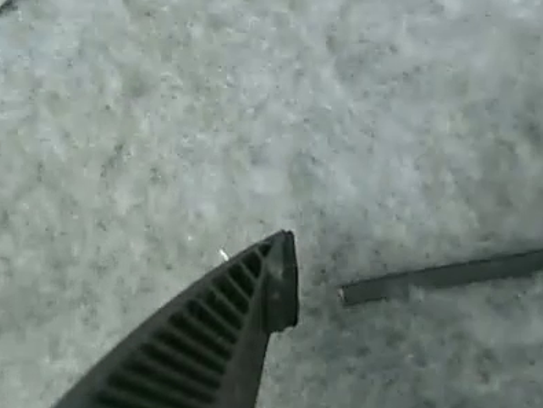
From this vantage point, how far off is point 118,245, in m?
0.153 m
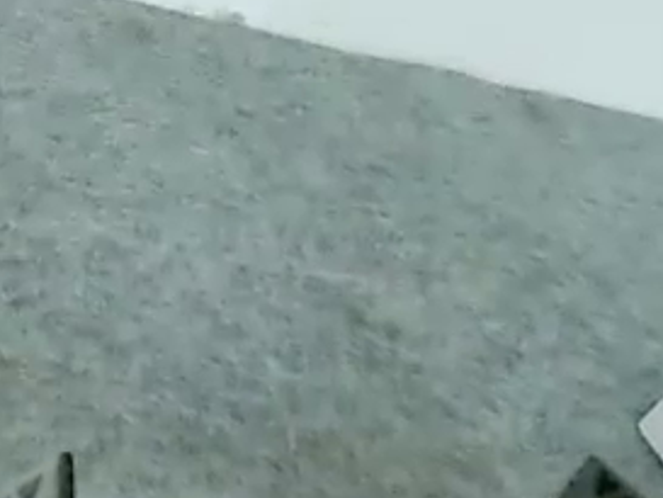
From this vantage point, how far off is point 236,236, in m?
0.298 m
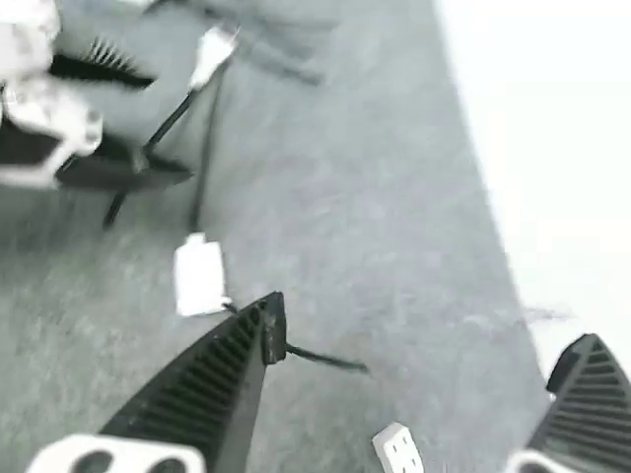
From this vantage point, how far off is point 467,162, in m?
0.473 m
